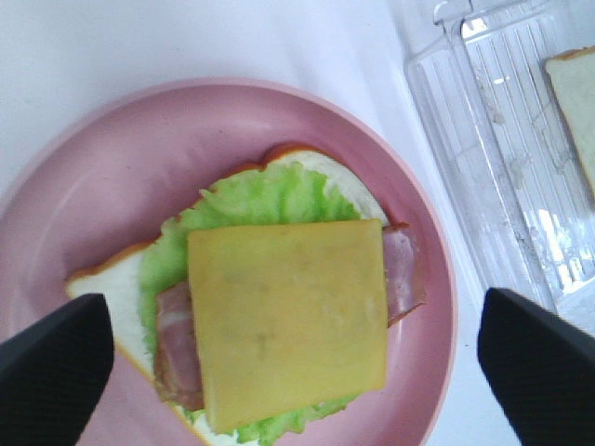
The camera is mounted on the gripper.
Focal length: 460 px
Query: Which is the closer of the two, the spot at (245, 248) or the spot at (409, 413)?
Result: The spot at (245, 248).
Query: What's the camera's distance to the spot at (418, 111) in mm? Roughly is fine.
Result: 259 millimetres.
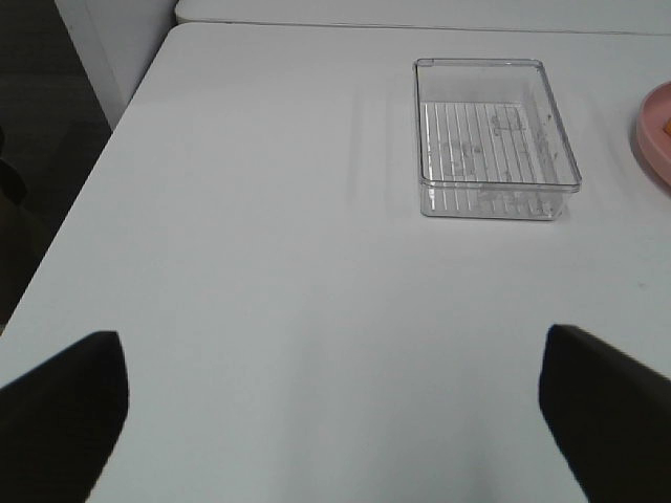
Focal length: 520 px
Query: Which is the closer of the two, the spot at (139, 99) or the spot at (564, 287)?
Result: The spot at (564, 287).
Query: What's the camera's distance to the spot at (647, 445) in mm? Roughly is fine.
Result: 86 millimetres.
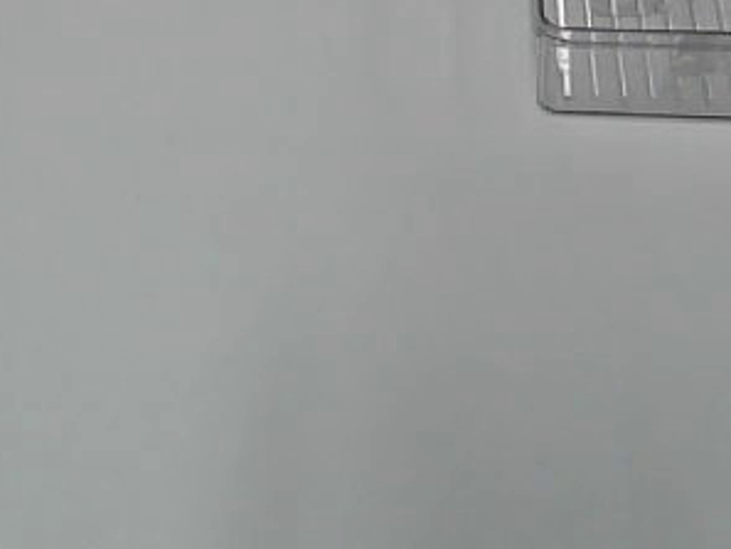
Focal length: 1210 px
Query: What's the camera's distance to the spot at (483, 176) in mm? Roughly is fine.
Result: 456 millimetres.
